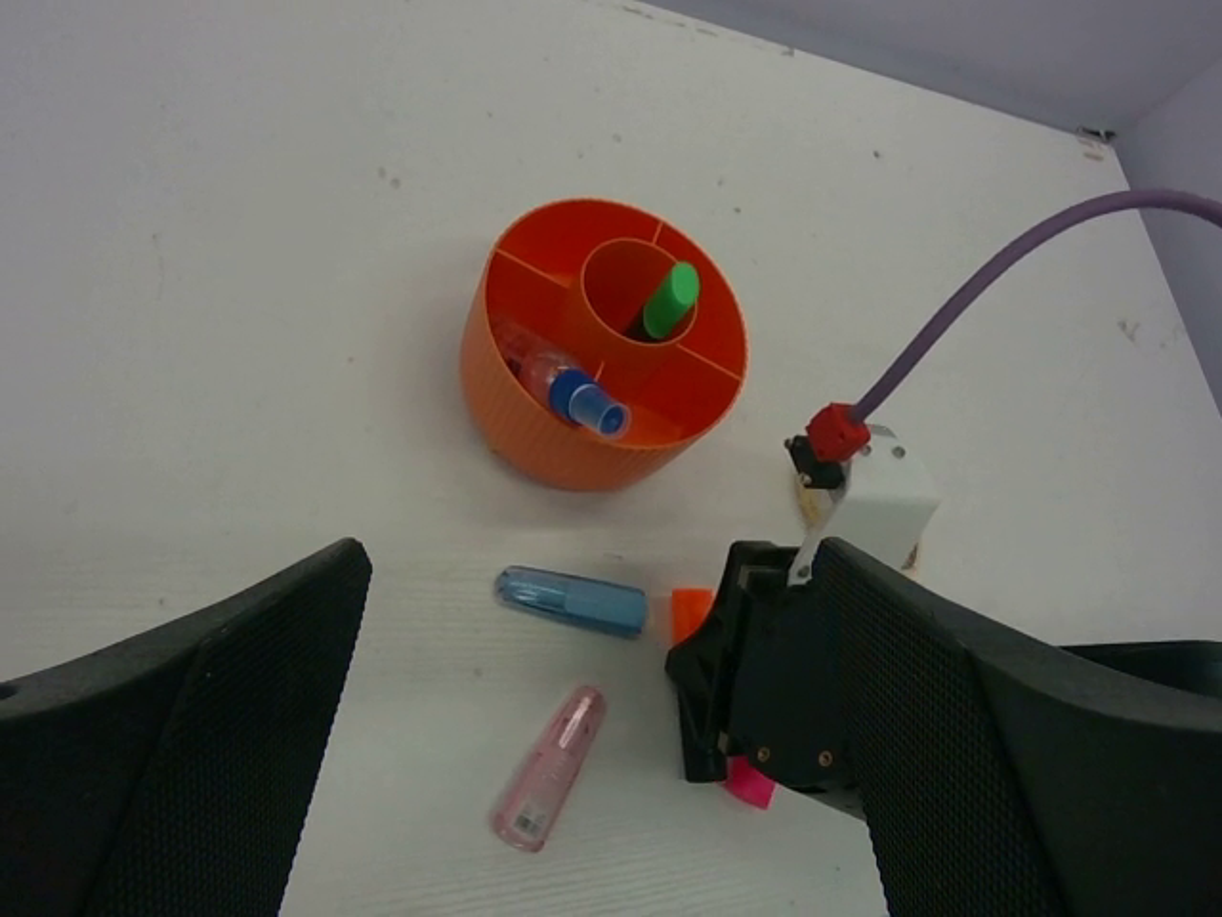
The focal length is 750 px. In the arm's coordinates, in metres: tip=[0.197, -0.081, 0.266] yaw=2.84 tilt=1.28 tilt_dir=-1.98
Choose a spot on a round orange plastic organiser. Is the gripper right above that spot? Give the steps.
Round orange plastic organiser: at (604, 249)
Going straight down, the gripper lands at: (421, 714)
Error right in the picture ≈ 0.051 m
Error up in the picture ≈ 0.210 m
Picture right, in the arm's axes = (cos(yaw), sin(yaw)) = (cos(2.84), sin(2.84)) = (-0.955, 0.297)
Picture up, in the arm's axes = (-sin(yaw), cos(yaw)) = (-0.297, -0.955)
Move = error right × picture right + error up × picture up = 0.051 × (-0.955, 0.297) + 0.210 × (-0.297, -0.955) = (-0.111, -0.185) m
Target = tip + move = (0.197, -0.081) + (-0.111, -0.185) = (0.086, -0.266) m
Distance to move = √((-0.111)² + (-0.185)²) = 0.216 m
Lined up (within 0.02 m)? 0.216 ≥ 0.02, so no
